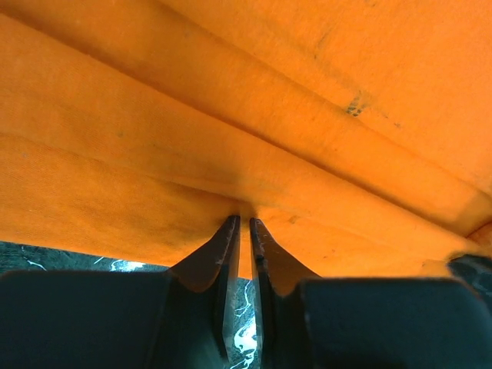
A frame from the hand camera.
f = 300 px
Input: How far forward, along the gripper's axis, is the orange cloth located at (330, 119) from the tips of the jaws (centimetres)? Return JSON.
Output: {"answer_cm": 2.8}
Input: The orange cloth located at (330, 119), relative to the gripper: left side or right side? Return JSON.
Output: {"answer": "right"}
